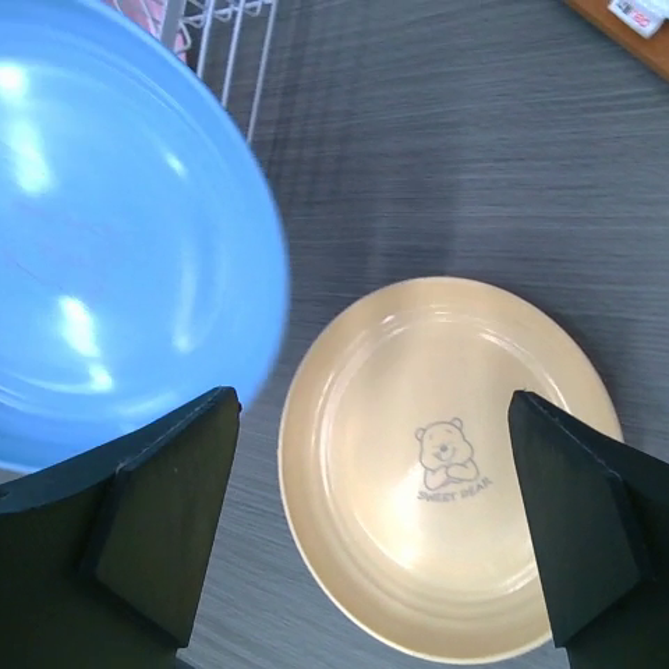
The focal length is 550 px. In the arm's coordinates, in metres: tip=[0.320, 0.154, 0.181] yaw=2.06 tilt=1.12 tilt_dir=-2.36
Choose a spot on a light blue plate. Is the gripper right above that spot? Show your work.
Light blue plate: at (110, 265)
Spot straight below the gripper: (531, 411)
Gap right in the image ≈ -0.127 m
Gap up in the image ≈ 0.056 m
Image right, in the arm's axes = (cos(yaw), sin(yaw)) = (cos(2.06), sin(2.06)) = (-0.470, 0.883)
Image up, in the arm's axes = (-sin(yaw), cos(yaw)) = (-0.883, -0.470)
Move = gap right × image right + gap up × image up = -0.127 × (-0.470, 0.883) + 0.056 × (-0.883, -0.470) = (0.010, -0.138) m
Goal = tip + move = (0.320, 0.154) + (0.010, -0.138) = (0.330, 0.016) m
Length of the move = √(0.010² + (-0.138)²) = 0.138 m
Lined up (within 0.02 m)? 0.138 ≥ 0.02, so no
